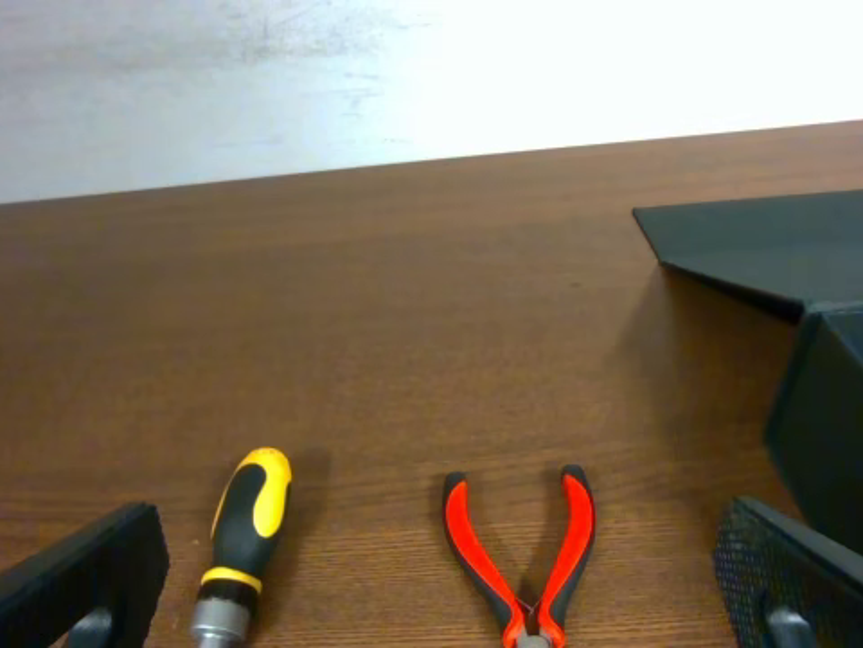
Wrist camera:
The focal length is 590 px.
gap between jaw tips and the red-orange-handled pliers seen at <552, 605>? Use a full sentence. The distance from the fingertips to the red-orange-handled pliers seen at <552, 605> is 0.157m.
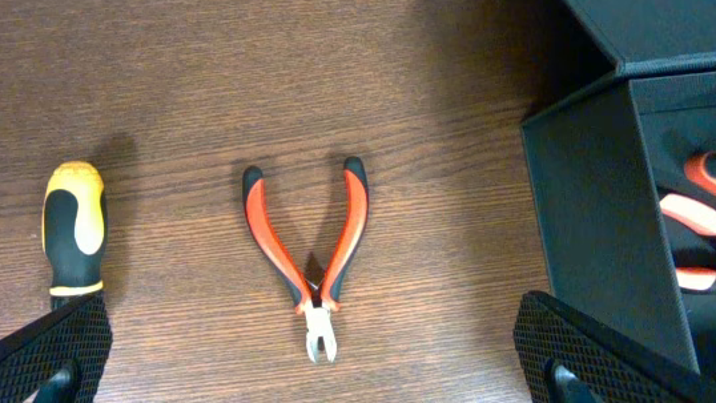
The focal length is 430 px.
gap between jaw tips and the red-orange-handled pliers seen at <316, 301>? Use a full sentence. The distance from the fingertips to the red-orange-handled pliers seen at <316, 301> is 0.140m.
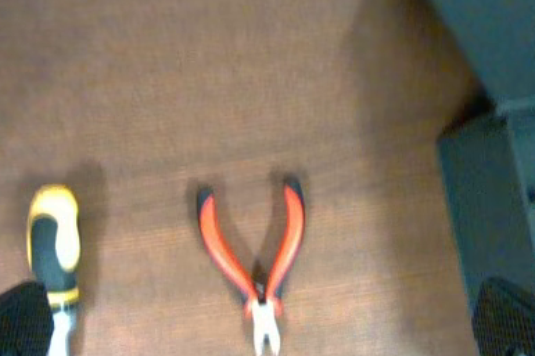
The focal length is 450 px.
gap between jaw tips and the red-orange-handled pliers seen at <262, 305>? Use a full sentence. The distance from the fingertips to the red-orange-handled pliers seen at <262, 305> is 0.193m.
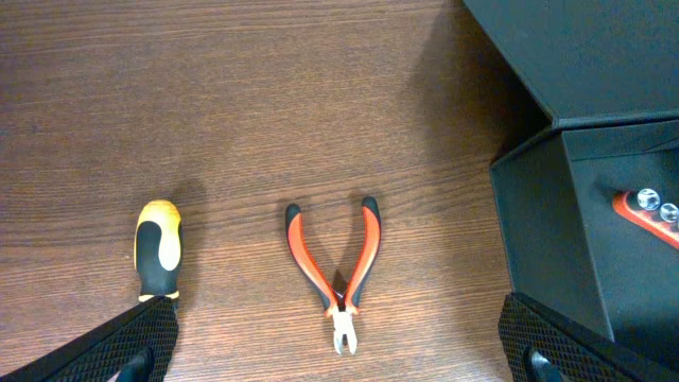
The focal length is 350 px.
gap between jaw tips and the red-orange-handled pliers seen at <341, 306>? Use a full sentence. The distance from the fingertips to the red-orange-handled pliers seen at <341, 306> is 0.151m.
